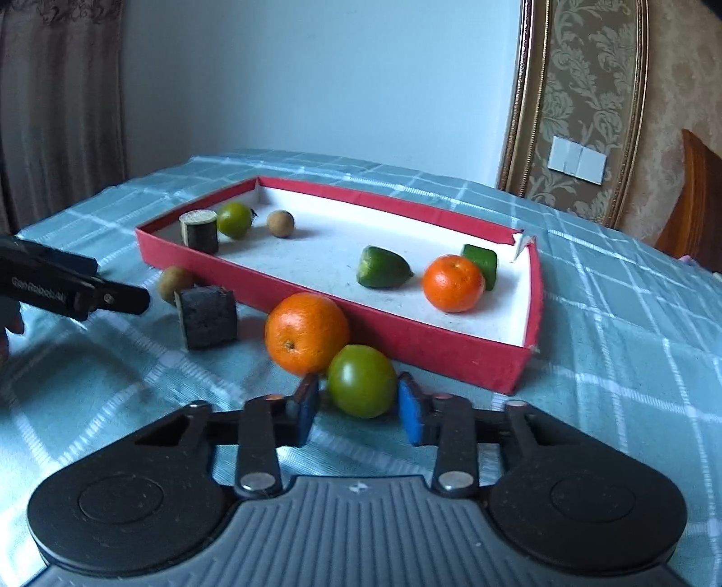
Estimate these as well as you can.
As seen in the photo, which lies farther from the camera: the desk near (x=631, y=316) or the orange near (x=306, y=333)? desk
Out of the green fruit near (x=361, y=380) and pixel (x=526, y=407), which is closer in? pixel (x=526, y=407)
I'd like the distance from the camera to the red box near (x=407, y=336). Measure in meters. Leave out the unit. 0.175
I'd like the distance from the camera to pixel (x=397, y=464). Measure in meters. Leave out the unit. 0.136
